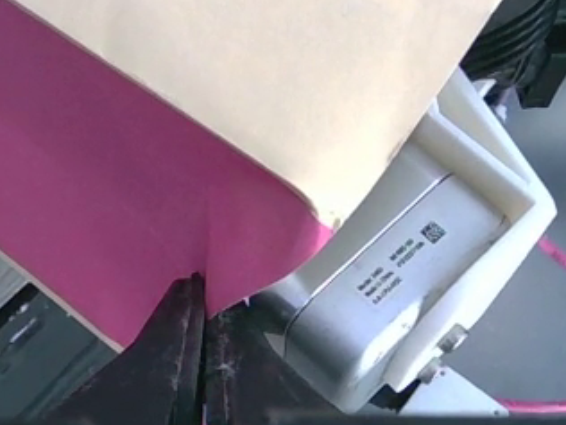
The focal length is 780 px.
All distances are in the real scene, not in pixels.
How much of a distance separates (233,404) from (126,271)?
0.226ft

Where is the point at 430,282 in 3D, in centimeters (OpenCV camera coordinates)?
(2.6, 1.2, 13.9)

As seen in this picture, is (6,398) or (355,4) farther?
(6,398)

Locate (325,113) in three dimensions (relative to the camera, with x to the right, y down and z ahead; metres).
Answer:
(0.006, -0.014, 0.108)

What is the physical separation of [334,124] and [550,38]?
10.5cm

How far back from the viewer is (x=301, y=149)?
0.106m

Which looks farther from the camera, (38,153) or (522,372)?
(522,372)

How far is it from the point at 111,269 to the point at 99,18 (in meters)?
0.059

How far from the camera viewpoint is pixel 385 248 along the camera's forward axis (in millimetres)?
141

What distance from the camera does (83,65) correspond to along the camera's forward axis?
4.41 inches

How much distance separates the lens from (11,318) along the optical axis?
1.139ft

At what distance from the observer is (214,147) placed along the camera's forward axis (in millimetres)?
108

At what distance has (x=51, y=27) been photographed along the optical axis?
0.109 metres

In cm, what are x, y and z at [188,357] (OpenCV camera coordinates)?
(-1.3, 1.9, 10.1)

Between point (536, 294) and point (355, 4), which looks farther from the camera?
point (536, 294)

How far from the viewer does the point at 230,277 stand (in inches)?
4.99

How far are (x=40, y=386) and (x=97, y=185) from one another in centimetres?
25.4

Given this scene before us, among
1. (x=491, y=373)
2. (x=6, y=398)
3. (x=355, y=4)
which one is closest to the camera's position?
(x=355, y=4)

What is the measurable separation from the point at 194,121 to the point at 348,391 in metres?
0.057

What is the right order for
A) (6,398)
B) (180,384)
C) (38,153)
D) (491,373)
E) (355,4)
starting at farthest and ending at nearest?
(491,373) → (6,398) → (38,153) → (355,4) → (180,384)

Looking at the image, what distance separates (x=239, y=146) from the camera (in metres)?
0.105

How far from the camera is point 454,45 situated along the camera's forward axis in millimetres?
113
